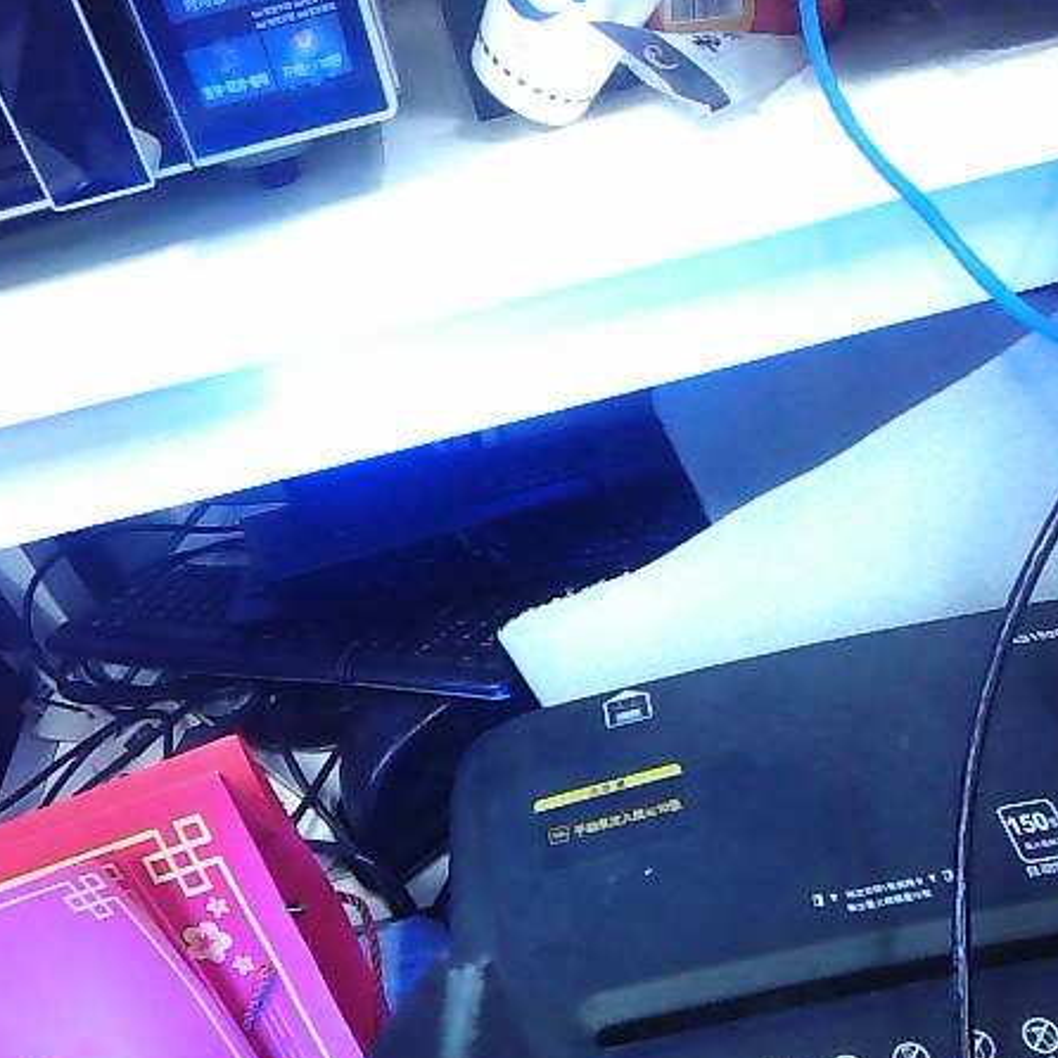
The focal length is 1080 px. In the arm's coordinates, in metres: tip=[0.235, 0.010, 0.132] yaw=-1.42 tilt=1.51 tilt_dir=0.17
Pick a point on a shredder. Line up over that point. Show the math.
Shredder: pixel (859, 919)
Where the gripper would land: below the picture
Gap right in the picture: about 0.055 m
Gap up in the picture: about 0.194 m
Picture right, in the arm's axes = (cos(yaw), sin(yaw)) = (cos(-1.42), sin(-1.42)) = (0.150, -0.989)
Picture up, in the arm's axes = (-sin(yaw), cos(yaw)) = (0.989, 0.150)
Move = gap right * picture right + gap up * picture up = 0.055 * (0.150, -0.989) + 0.194 * (0.989, 0.150) = (0.200, -0.025) m
Target = tip + move = (0.235, 0.010) + (0.200, -0.025) = (0.435, -0.015) m
Distance to move = sqrt(0.200^2 + (-0.025)^2) = 0.202 m
Lined up before moving (within 0.02 m)? 0.202 >= 0.02, so no
